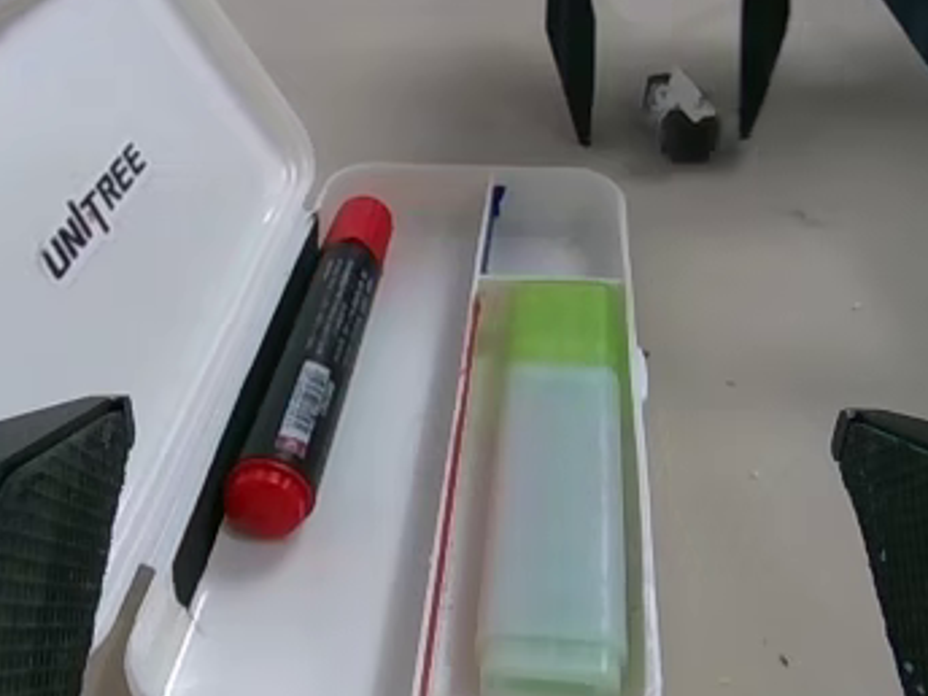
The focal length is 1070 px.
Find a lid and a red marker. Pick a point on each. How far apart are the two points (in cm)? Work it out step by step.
Lid: at (44, 211), depth ≈ 19.4 cm
Red marker: at (271, 486), depth ≈ 19.7 cm
Offset across the image ≈ 6.5 cm
Depth offset = 19.7 − 19.4 = 0.3 cm
Total distance = √(offset across the image² + depth offset²) = √(6.5² + 0.3²) = 6.5 cm
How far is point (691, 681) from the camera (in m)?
0.179
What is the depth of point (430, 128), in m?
0.359
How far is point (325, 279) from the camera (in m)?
0.248
